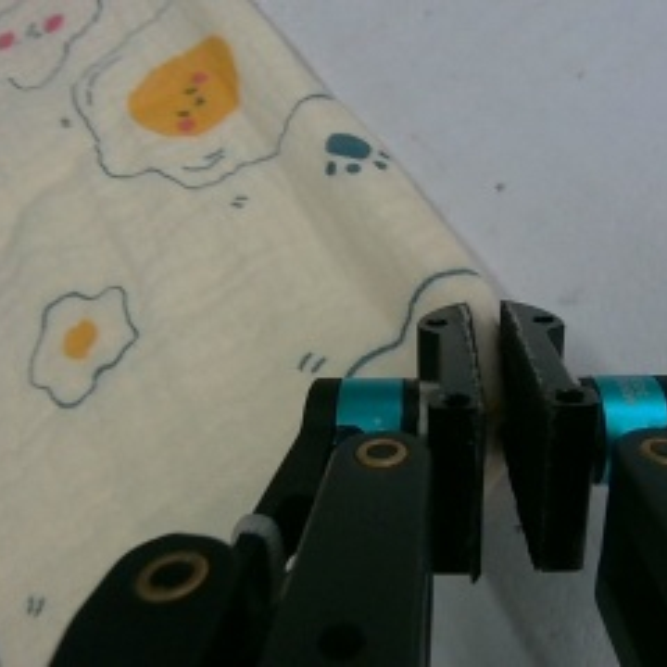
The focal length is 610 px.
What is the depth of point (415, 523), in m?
0.058
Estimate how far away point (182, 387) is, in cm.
13.2
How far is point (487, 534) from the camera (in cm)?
9.1
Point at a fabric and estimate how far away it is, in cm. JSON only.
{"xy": [143, 243], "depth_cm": 15.4}
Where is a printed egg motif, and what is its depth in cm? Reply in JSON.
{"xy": [90, 334], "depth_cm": 14.5}
